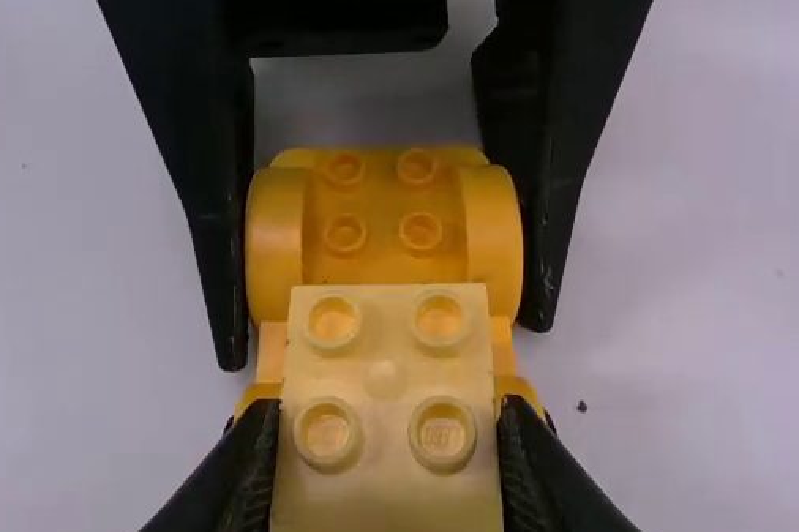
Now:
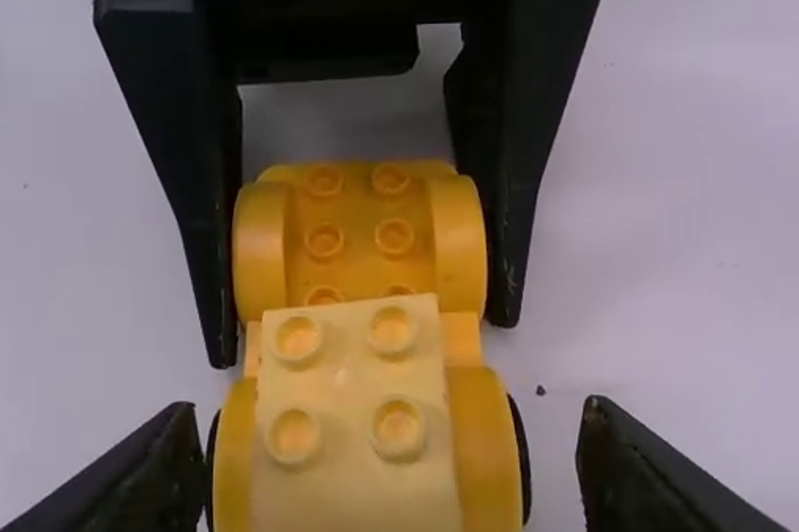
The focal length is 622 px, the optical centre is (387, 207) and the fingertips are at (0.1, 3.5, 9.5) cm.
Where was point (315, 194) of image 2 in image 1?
[335, 183]
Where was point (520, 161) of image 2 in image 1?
[562, 152]
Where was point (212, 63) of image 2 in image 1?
[224, 36]
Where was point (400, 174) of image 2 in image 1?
[427, 162]
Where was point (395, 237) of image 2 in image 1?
[422, 232]
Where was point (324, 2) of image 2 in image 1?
out of view
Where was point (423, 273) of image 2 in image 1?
[453, 273]
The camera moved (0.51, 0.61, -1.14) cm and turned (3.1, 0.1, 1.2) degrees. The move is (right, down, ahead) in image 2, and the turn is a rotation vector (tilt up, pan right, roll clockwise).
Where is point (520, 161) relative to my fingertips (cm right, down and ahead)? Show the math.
Match in image 1: (562, 152)
Lens distortion: small
Corrected for the turn = (562, 152) rotated by (-3.1, -0.1, -1.2) degrees = (559, 182)
Parallax in x = 559 − 520 = 39 px
Pixels from centre = 559 − 387 = 172 px
Depth = (focal length × move right − pixels from centre × move ahead) ÷ parallax = (622 × 0.51 − 172 × (-1.14)) ÷ 39 = (317.22 − (-196.08)) ÷ 39 = 513.3 ÷ 39 = 13.2 cm
Right of the camera = (x − centre x) × depth ÷ focal length = (520 − 387) × 13.2 ÷ 622 = 2.8 cm
Down from the camera = (y − centre y) × depth ÷ focal length = (161 − 207) × 13.2 ÷ 622 = -1.0 cm
From the fingertips = (right, down, depth) − fingertips = (2.8, -1.0, 13.2) − (0.1, 3.5, 9.5) = (2.7, -4.5, 3.7) cm
If I closed now, would that point be between the fingertips? no
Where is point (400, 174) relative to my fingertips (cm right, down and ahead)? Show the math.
Match in image 1: (427, 162)
Lens distortion: small
Corrected for the turn = (427, 162) rotated by (-3.1, -0.1, -1.2) degrees = (425, 195)
Parallax in x = 425 − 400 = 25 px
Pixels from centre = 425 − 387 = 38 px
Depth = (focal length × move right − pixels from centre × move ahead) ÷ parallax = (622 × 0.51 − 38 × (-1.14)) ÷ 25 = (317.22 − (-43.32)) ÷ 25 = 360.54 ÷ 25 = 14.4 cm
Right of the camera = (x − centre x) × depth ÷ focal length = (400 − 387) × 14.4 ÷ 622 = 0.3 cm
Down from the camera = (y − centre y) × depth ÷ focal length = (174 − 207) × 14.4 ÷ 622 = -0.8 cm
From the fingertips = (right, down, depth) − fingertips = (0.3, -0.8, 14.4) − (0.1, 3.5, 9.5) = (0.2, -4.3, 4.9) cm
If I closed now, would that point be between the fingertips? no
